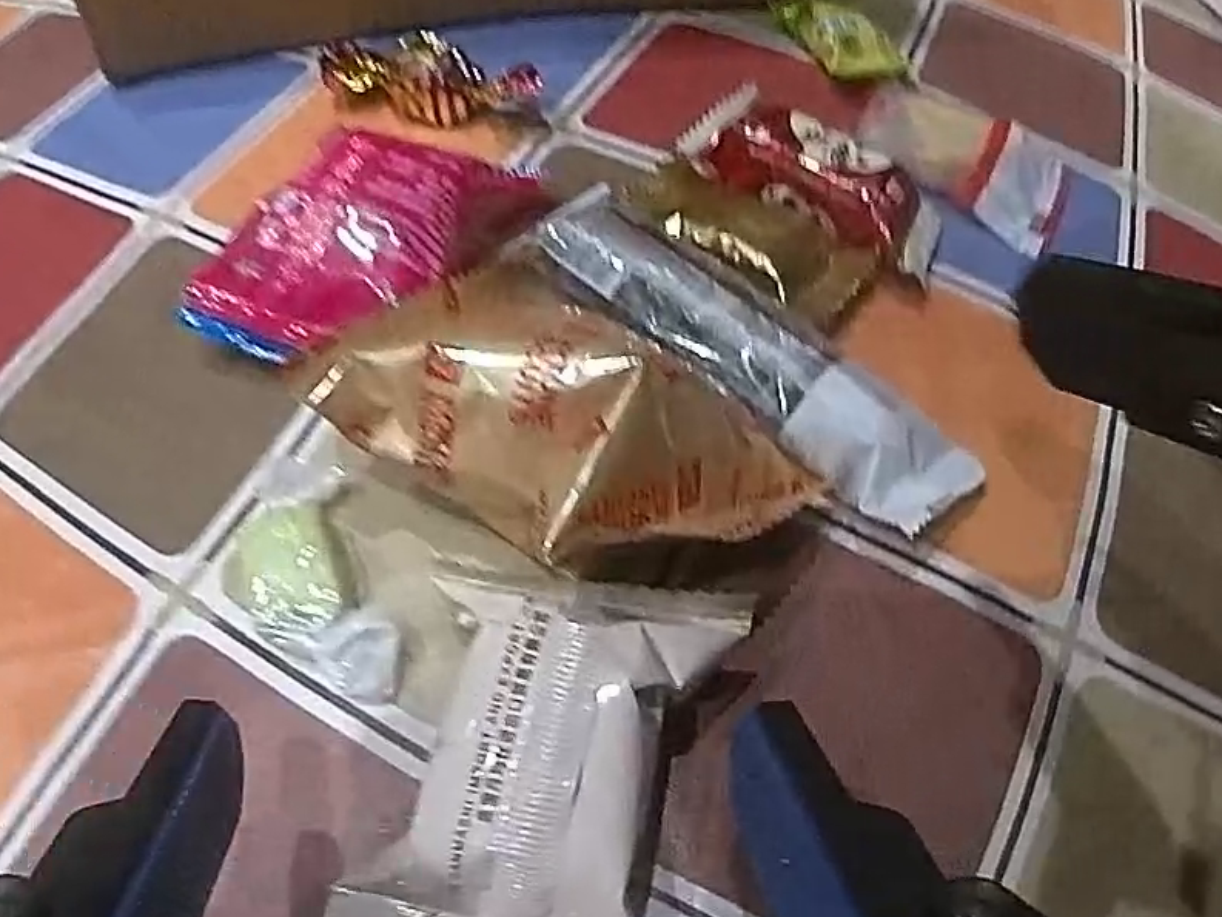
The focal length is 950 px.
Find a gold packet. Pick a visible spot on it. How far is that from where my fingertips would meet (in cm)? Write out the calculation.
Where the fingertips would meet: pixel (484, 722), depth ~ 13.1 cm
Gold packet: pixel (526, 410), depth ~ 14.5 cm
Forward = object depth - fingertip depth = 14.5 - 13.1 = 1.4 cm
Right of the fingertips ~ 0.6 cm
Down from the fingertips ~ -4.5 cm
Total distance = sqrt(forward**2 + right**2 + down**2) = sqrt(1.4**2 + 0.6**2 + (-4.5)**2) = 4.8 cm
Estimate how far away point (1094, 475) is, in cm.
17.0
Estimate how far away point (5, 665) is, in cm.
16.6
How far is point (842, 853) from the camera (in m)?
0.083
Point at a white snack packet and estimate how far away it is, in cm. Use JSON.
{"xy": [509, 877], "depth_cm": 12.2}
